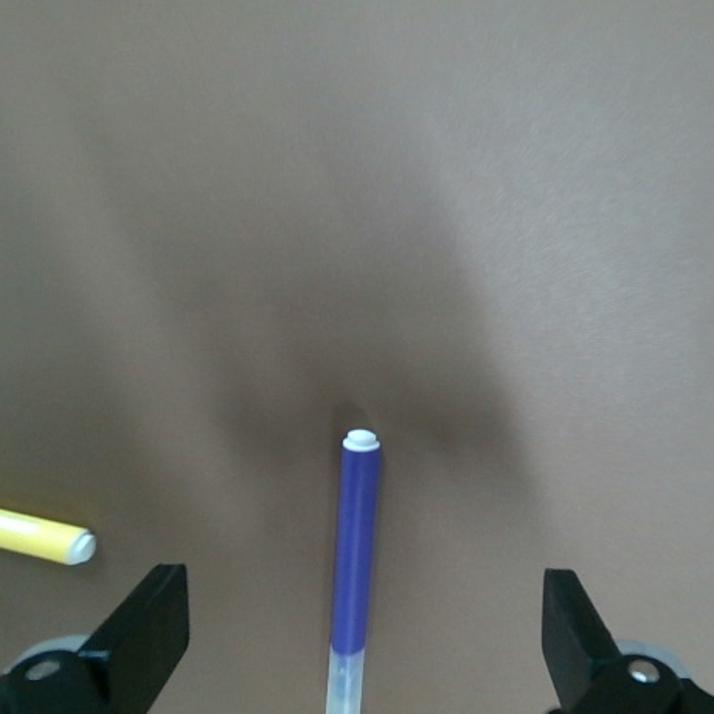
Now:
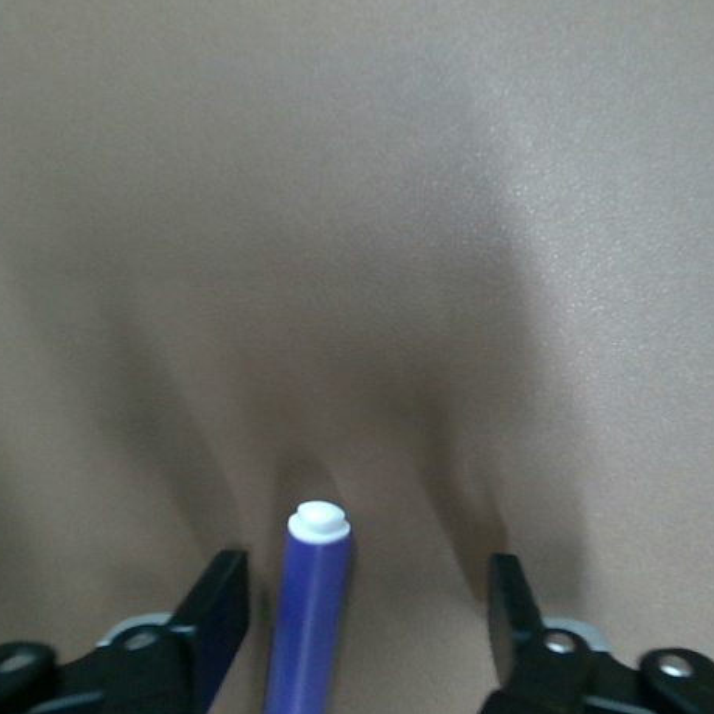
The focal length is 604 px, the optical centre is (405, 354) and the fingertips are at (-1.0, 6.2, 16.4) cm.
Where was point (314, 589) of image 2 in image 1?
[361, 480]
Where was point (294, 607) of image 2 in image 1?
[348, 498]
